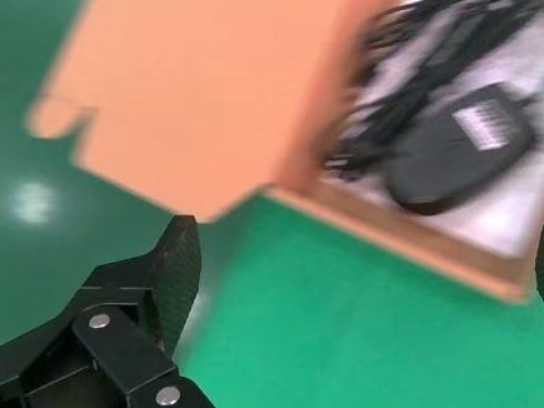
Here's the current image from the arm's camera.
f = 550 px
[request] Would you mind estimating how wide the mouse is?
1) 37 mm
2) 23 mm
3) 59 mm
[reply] 3
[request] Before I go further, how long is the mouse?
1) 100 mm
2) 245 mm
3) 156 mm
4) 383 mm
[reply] 1
